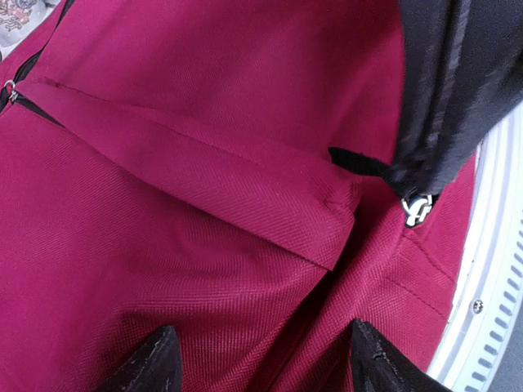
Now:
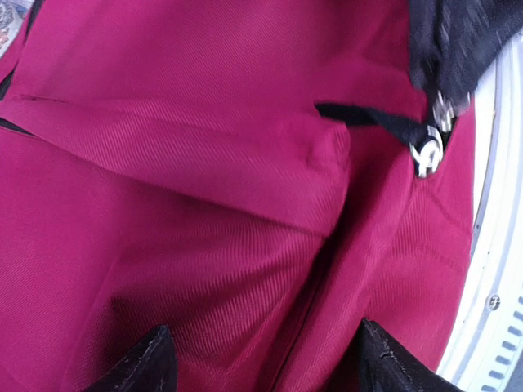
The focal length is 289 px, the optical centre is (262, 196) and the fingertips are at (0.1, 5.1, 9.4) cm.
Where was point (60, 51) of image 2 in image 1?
[86, 41]
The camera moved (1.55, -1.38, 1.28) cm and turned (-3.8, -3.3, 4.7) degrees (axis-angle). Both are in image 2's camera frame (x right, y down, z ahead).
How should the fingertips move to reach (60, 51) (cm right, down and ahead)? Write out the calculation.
In image 1: (86, 41)
Lens distortion: too large to triangulate
Estimated depth ≈ 13.8 cm
Right of the camera ≈ -13.1 cm
Down from the camera ≈ -9.4 cm
From the fingertips = (right, down, depth) − fingertips = (-13.1, -9.4, 13.8) − (0.1, 5.1, 9.4) = (-13.2, -14.5, 4.4) cm
Between the fingers? no
